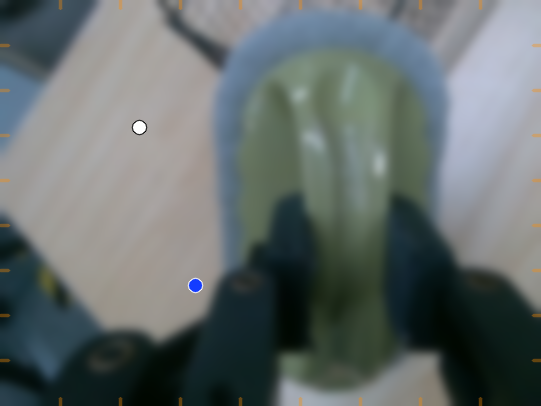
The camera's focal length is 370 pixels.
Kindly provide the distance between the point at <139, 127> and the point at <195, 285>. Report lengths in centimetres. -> about 16.5 cm
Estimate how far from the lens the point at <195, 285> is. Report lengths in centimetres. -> about 30.4 cm
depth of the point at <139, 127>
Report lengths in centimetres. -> about 36.5 cm
